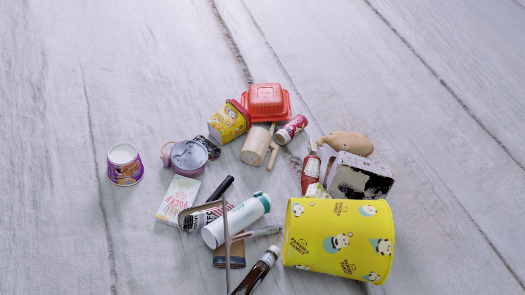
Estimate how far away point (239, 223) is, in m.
1.02
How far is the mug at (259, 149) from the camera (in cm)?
124.5
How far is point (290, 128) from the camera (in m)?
1.30
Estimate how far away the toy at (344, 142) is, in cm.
126.7
